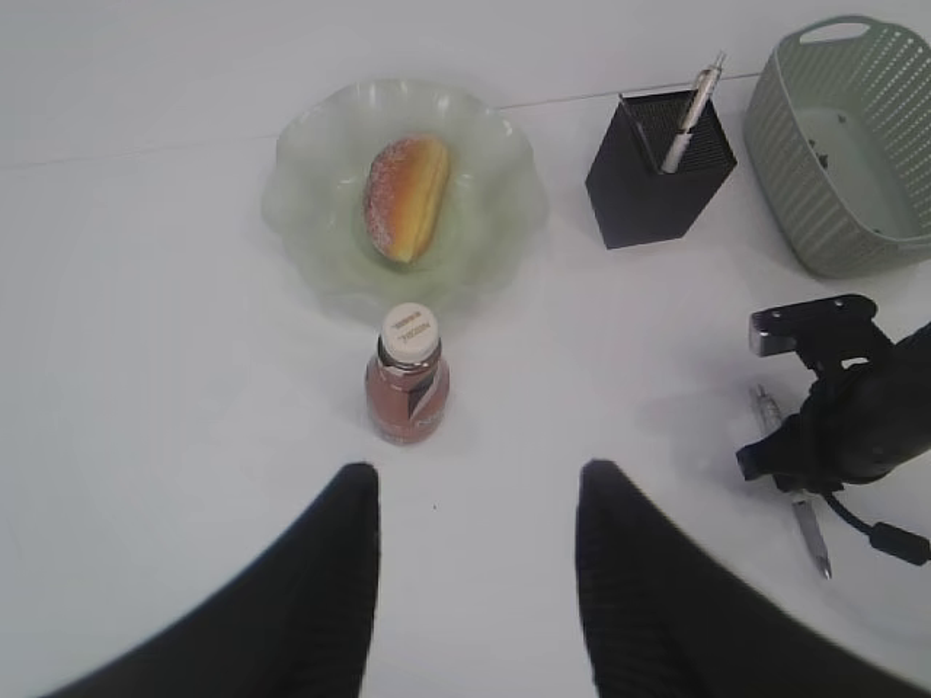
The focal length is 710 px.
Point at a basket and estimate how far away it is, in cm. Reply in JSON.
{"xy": [838, 115], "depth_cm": 69.3}
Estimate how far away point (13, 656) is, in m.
0.46
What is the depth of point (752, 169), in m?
0.66
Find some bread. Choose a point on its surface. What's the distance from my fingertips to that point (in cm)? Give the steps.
Where the fingertips would meet: pixel (480, 513), depth ≈ 12.0 cm
Bread: pixel (409, 175), depth ≈ 55.3 cm
Ahead = object depth − fingertip depth = 55.3 − 12.0 = 43.3 cm
Right of the fingertips ≈ -4.7 cm
Down from the fingertips ≈ -14.8 cm
Straight-line distance = √(ahead² + right² + down²) = √(43.3² + (-4.7)² + (-14.8)²) = 46.0 cm
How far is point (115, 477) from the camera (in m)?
0.51
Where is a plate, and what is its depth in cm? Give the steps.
Pixel: (328, 149)
Edges: (289, 254), (525, 136)
Apparent size = √((525 − 289)² + (254 − 136)²) = 264 px
Physical size ≈ 21.5 cm
Depth = focal length × physical size ÷ apparent size = 710 × 21.5 ÷ 264 = 57.8 cm
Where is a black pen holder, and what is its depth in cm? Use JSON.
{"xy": [645, 204], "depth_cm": 54.9}
